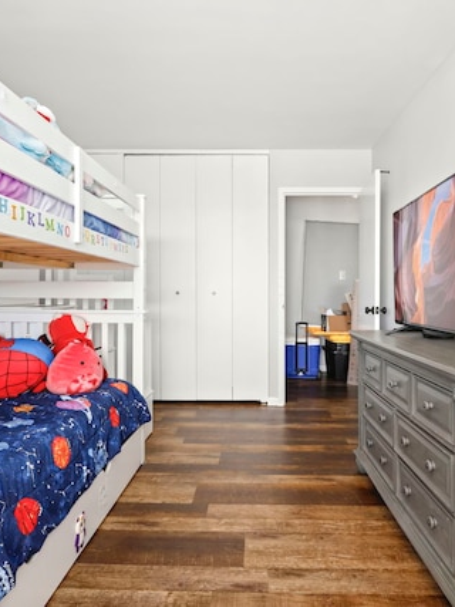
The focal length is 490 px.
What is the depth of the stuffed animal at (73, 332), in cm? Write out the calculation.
Edge pixels: (46, 333), (89, 333)
Real size ≈ 22.3 cm
Size in pixels = 89 - 46 = 43 px
Distance from the camera = focal length * real size / size in pixels = 490 * 22.3 / 43 = 254.1 cm
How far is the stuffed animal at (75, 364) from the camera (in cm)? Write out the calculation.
Edge pixels: (46, 375), (105, 375)
Real size ≈ 27.0 cm
Size in pixels = 105 - 46 = 59 px
Distance from the camera = focal length * real size / size in pixels = 490 * 27.0 / 59 = 224.2 cm
